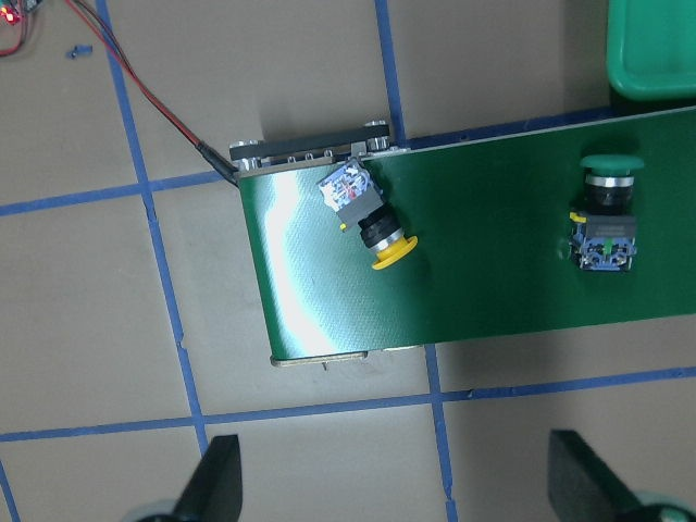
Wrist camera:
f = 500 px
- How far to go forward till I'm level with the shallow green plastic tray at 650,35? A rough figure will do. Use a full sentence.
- Moving straight along its axis, the tool tip reaches the level of the shallow green plastic tray at 650,35 after 263 millimeters.
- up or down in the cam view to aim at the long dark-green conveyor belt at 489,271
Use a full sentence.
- In my own camera frame, to point at the long dark-green conveyor belt I have to go up.
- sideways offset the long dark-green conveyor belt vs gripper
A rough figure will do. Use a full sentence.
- Relative to the jaws, the side-to-side position of the long dark-green conveyor belt is 90 millimeters right.
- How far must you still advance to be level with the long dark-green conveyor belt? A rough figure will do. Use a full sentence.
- The remaining forward travel before the fingers are even with the long dark-green conveyor belt is 224 millimeters.
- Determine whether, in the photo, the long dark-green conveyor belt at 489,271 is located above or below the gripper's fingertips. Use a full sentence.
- The long dark-green conveyor belt at 489,271 appears above the gripper's fingertips in the photo.
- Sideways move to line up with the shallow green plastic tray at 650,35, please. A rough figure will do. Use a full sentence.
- The arm's lateral step to align the jaws with the shallow green plastic tray at 650,35 is 222 millimeters right.
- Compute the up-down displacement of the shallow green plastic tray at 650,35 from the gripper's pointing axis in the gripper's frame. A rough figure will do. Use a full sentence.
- In the eye-in-hand camera, the up/down gap between the gripper's aim and the shallow green plastic tray at 650,35 is 209 millimeters up.
